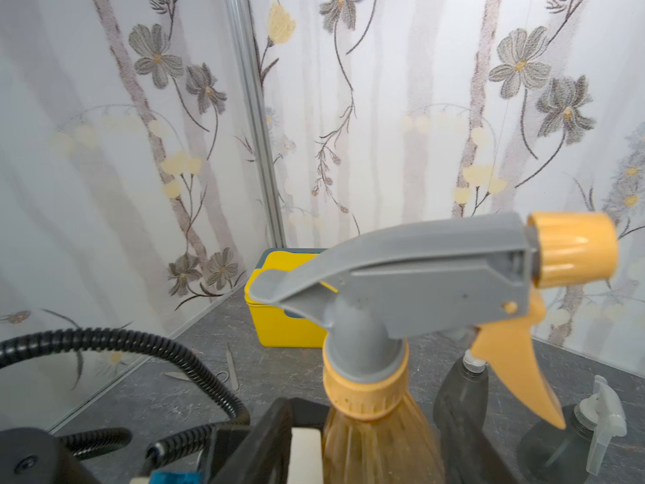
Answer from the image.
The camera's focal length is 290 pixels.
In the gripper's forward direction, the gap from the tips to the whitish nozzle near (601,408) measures 6 in.
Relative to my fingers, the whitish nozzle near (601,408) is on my right.
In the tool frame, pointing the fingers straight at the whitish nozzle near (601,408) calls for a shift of 11 in to the right and 8 in down.
